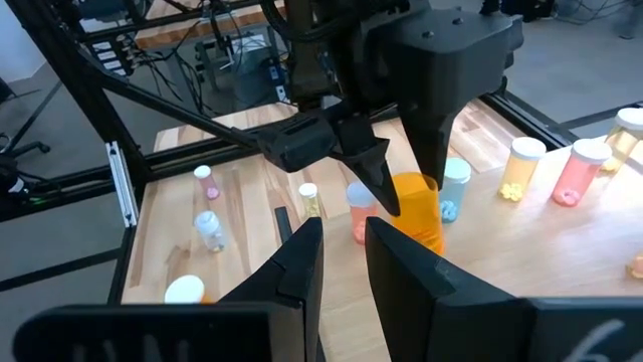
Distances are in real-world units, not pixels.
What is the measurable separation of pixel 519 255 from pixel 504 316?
28.1 cm

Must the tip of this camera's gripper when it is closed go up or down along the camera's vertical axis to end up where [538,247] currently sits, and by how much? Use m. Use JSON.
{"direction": "down", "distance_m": 0.041}

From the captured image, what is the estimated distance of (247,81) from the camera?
231.4cm

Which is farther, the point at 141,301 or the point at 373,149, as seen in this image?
the point at 141,301

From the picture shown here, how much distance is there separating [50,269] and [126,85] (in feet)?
5.41

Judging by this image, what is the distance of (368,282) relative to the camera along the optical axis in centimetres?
27.8

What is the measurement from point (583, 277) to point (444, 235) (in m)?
0.11

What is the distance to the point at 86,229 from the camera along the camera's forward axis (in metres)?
1.83

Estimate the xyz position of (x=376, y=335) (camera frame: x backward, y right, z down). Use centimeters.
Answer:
(-24.6, 4.3, 11.8)

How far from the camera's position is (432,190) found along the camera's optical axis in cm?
24.9

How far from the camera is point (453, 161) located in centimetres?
28.0

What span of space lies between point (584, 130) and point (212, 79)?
248.8 cm

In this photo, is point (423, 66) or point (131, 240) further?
point (131, 240)

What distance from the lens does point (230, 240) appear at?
517mm

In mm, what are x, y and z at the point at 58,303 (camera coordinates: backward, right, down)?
(-1492, -1202, 575)

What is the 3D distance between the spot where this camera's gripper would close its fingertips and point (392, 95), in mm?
119

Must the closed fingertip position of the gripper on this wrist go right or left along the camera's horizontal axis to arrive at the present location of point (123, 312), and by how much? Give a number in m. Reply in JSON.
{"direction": "left", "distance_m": 0.031}

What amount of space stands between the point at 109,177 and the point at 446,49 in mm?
709

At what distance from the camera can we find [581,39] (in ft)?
8.80

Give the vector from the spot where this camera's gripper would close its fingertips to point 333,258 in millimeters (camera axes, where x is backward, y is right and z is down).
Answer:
(-190, 2, 55)

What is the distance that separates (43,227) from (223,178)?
193.3 centimetres

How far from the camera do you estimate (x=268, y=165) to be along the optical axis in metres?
0.64

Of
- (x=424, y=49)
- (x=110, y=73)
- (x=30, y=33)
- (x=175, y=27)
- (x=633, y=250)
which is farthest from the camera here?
(x=175, y=27)

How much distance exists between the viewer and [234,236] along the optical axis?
1.715 feet

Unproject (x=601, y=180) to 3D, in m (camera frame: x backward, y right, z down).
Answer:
(-0.322, 0.281, 0.002)

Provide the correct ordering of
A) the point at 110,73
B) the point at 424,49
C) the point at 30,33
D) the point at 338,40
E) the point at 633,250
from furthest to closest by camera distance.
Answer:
the point at 110,73, the point at 30,33, the point at 633,250, the point at 338,40, the point at 424,49

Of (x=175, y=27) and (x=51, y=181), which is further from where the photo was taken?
(x=175, y=27)
